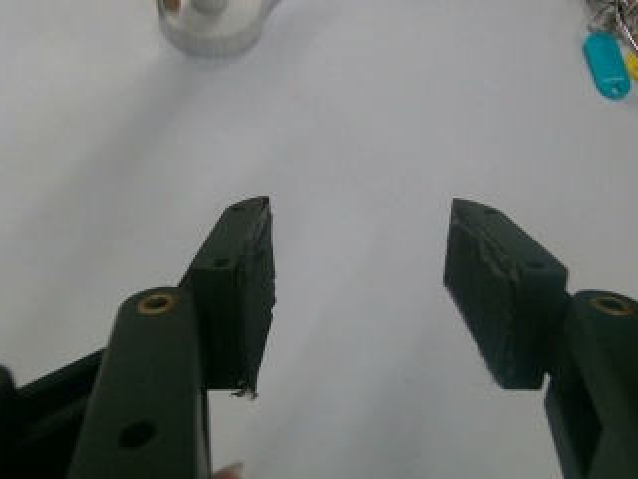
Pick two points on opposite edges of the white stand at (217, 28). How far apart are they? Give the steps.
Real span ~ 5.4 cm
Edge pixels: (162, 28), (262, 28)
Span in the image = 262 - 162 = 100 px
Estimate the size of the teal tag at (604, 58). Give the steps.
Real span ~ 4.6 cm
Edge pixels: (596, 33), (618, 98)
Span in the image = sqrt((618 - 596)**2 + (98 - 33)**2) = 69 px
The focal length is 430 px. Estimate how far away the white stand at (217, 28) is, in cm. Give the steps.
Depth = focal length * real span / span in the image = 430 * 5.4 / 100 = 23.2 cm
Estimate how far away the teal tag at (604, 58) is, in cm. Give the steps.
Depth = focal length * real span / span in the image = 430 * 4.6 / 69 = 28.7 cm
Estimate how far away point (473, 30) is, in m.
0.274
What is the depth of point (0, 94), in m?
0.219
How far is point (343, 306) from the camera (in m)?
0.212
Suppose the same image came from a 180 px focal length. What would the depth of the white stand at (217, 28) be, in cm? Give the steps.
Depth = focal length * real span / span in the image = 180 * 5.4 / 100 = 9.7 cm
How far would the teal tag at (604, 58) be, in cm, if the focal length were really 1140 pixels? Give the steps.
Depth = focal length * real span / span in the image = 1140 * 4.6 / 69 = 76.0 cm
